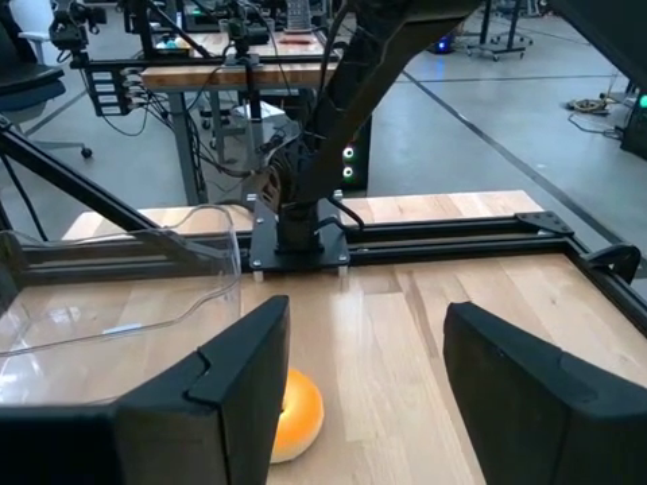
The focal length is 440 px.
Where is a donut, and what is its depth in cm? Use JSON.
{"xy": [299, 422], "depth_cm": 35.1}
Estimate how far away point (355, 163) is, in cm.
266.2
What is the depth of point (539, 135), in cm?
345.0
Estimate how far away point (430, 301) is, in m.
0.52
